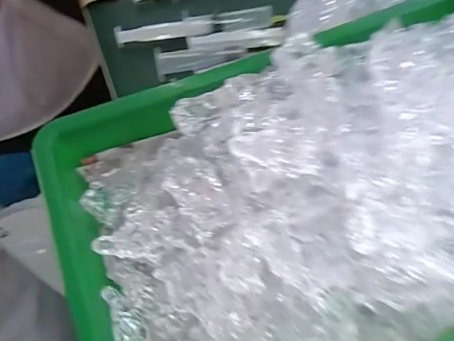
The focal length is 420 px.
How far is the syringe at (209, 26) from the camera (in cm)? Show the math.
Endpoints: (114, 35), (284, 16)
Real size ~ 19.0 cm
Size in the image = sqrt((284 - 114)**2 + (35 - 16)**2) = 171 px
Depth = focal length * real size / size in the image = 420 * 19.0 / 171 = 46.7 cm
